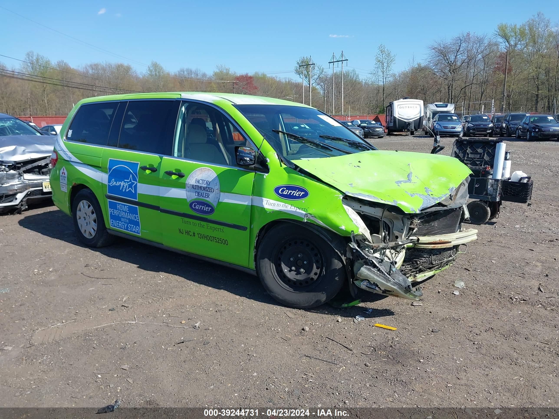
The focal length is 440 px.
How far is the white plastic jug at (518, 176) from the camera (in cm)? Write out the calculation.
Endpoints: (509, 180), (524, 172)
Actual span: about 27.5 cm
Apparent span = sqrt((524 - 509)^2 + (180 - 172)^2) = 17 px
Depth = focal length * actual span / apparent span = 440 * 27.5 / 17 = 711.8 cm
